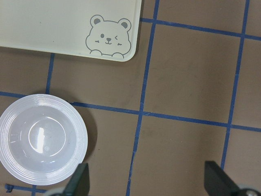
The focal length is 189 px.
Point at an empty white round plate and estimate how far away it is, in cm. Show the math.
Position in the image: (8, 139)
Edge pixels: (43, 94), (43, 185)
Size in the image = 185 - 94 = 91 px
Physical size ~ 22.6 cm
Depth = focal length * physical size / size in the image = 189 * 22.6 / 91 = 46.9 cm
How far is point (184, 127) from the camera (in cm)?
50.0
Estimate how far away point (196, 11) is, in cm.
49.0
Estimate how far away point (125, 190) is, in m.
0.501
